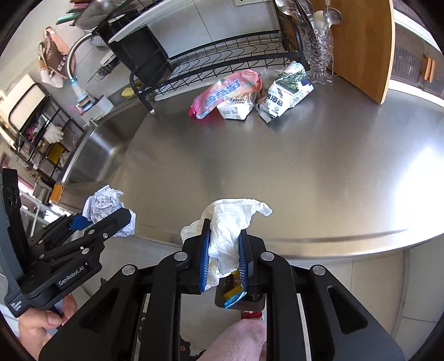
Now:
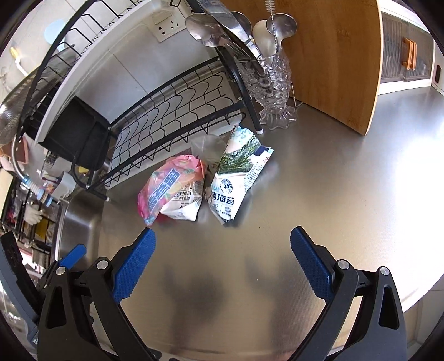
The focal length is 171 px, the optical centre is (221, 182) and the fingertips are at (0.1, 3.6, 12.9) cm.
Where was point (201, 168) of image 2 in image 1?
[259, 84]
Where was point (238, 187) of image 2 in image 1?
[285, 100]
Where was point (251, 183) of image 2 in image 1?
[294, 104]
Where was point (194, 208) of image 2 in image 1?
[246, 110]
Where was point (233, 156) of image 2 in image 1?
[288, 75]
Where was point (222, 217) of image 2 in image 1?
[271, 113]
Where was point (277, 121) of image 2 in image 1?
[318, 77]
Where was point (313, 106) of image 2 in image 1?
[345, 78]
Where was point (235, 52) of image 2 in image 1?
[299, 22]
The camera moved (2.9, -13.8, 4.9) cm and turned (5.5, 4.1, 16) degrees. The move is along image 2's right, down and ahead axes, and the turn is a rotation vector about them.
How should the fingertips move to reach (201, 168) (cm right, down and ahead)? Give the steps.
Match in image 1: (259, 84)
Lens distortion: too large to triangulate
Depth by eye ≈ 22.9 cm
Right of the camera = (x - centre x) · depth / focal length = (201 - 221) · 22.9 / 171 = -2.7 cm
Down from the camera = (y - centre y) · depth / focal length = (168 - 182) · 22.9 / 171 = -1.9 cm
From the fingertips = (right, down, depth) - fingertips = (-2.7, -1.9, 22.9) - (0.1, 3.6, 12.9) = (-2.8, -5.5, 10.0) cm
Between the fingers? no
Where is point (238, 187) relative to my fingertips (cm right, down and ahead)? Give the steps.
Match in image 1: (285, 100)
Lens distortion: too large to triangulate
Depth by eye ≈ 20.9 cm
Right of the camera = (x - centre x) · depth / focal length = (238 - 221) · 20.9 / 171 = 2.1 cm
Down from the camera = (y - centre y) · depth / focal length = (187 - 182) · 20.9 / 171 = 0.6 cm
From the fingertips = (right, down, depth) - fingertips = (2.1, 0.6, 20.9) - (0.1, 3.6, 12.9) = (2.0, -3.0, 8.0) cm
Between the fingers? no
